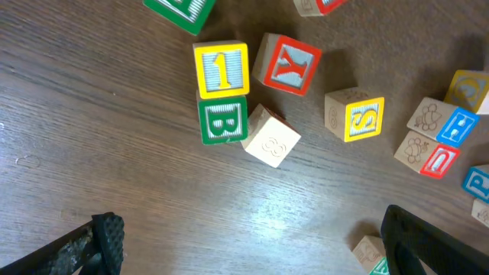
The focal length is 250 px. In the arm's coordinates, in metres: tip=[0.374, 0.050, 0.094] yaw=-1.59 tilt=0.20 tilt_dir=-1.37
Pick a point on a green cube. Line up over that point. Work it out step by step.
Green cube: pixel (223, 111)
Spot straight below the gripper: (220, 143)
Gap right in the image: about 0.003 m
Gap up in the image: about 0.022 m
Image right, in the arm's axes = (cos(yaw), sin(yaw)) = (cos(-1.59), sin(-1.59)) = (-0.019, -1.000)
Image up, in the arm's axes = (-sin(yaw), cos(yaw)) = (1.000, -0.019)
Move = gap right * image right + gap up * image up = 0.003 * (-0.019, -1.000) + 0.022 * (1.000, -0.019) = (0.022, -0.003) m
Target = tip + move = (0.374, 0.050) + (0.022, -0.003) = (0.396, 0.047) m
Distance to move = sqrt(0.022^2 + (-0.003)^2) = 0.022 m
Lined up already (within 0.02 m)? 0.022 >= 0.02, so no
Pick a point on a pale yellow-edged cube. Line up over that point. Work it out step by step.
Pale yellow-edged cube: pixel (272, 140)
Spot straight below the gripper: (220, 143)
Gap right in the image: about 0.036 m
Gap up in the image: about 0.000 m
Image right, in the arm's axes = (cos(yaw), sin(yaw)) = (cos(-1.59), sin(-1.59)) = (-0.019, -1.000)
Image up, in the arm's axes = (-sin(yaw), cos(yaw)) = (1.000, -0.019)
Move = gap right * image right + gap up * image up = 0.036 * (-0.019, -1.000) + 0.000 * (1.000, -0.019) = (-0.001, -0.036) m
Target = tip + move = (0.374, 0.050) + (-0.001, -0.036) = (0.373, 0.014) m
Distance to move = sqrt((-0.001)^2 + (-0.036)^2) = 0.036 m
Lined up already (within 0.02 m)? 0.036 >= 0.02, so no
